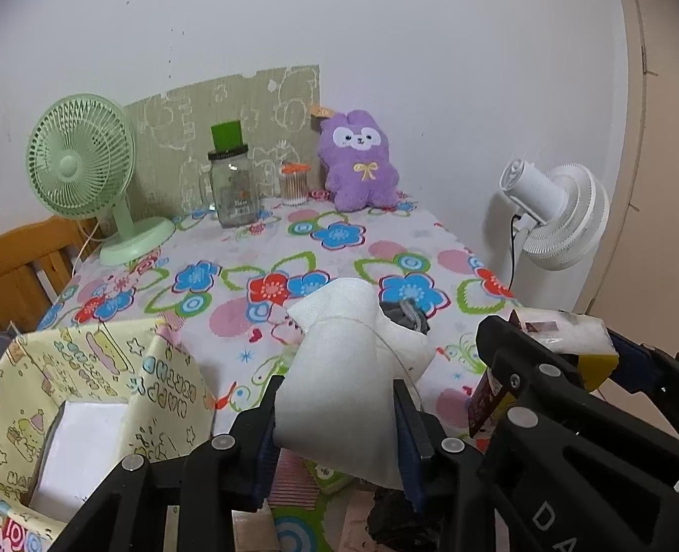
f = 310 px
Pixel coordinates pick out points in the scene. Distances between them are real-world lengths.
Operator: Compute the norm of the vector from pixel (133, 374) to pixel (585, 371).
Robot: approx. 28.2 centimeters
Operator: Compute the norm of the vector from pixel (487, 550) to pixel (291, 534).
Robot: approx. 16.4 centimeters
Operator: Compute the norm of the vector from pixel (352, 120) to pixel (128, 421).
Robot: approx. 61.2 centimeters
